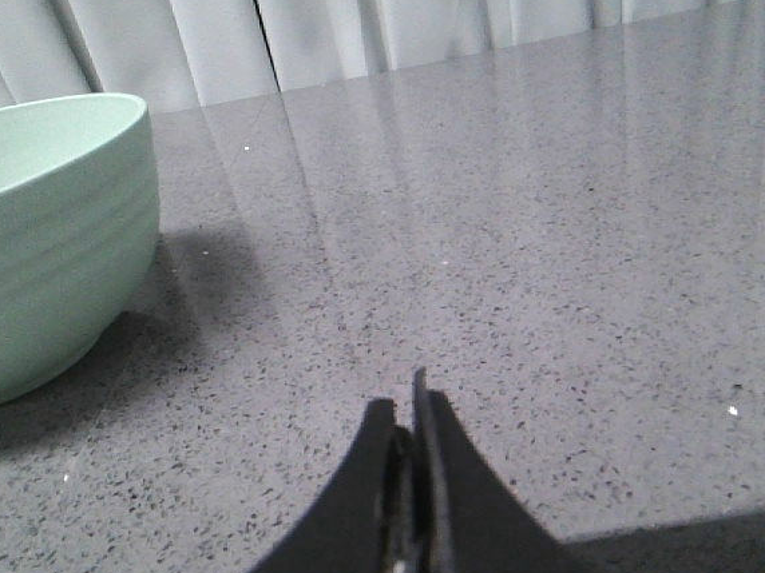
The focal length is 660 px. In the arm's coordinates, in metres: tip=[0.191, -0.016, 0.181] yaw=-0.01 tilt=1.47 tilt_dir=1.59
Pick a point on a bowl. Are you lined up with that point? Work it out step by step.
Bowl: pixel (47, 243)
Where the gripper would land if lowered vertically: below the picture
Gap right in the picture: about -0.128 m
Gap up in the picture: about 0.122 m
Picture right, in the arm's axes = (cos(yaw), sin(yaw)) = (cos(-0.01), sin(-0.01)) = (1.000, -0.010)
Picture up, in the arm's axes = (-sin(yaw), cos(yaw)) = (0.010, 1.000)
Move = gap right * picture right + gap up * picture up = -0.128 * (1.000, -0.010) + 0.122 * (0.010, 1.000) = (-0.127, 0.123) m
Target = tip + move = (0.191, -0.016) + (-0.127, 0.123) = (0.064, 0.107) m
Distance to move = sqrt((-0.127)^2 + 0.123^2) = 0.177 m
Lined up (within 0.02 m)? 0.177 >= 0.02, so no
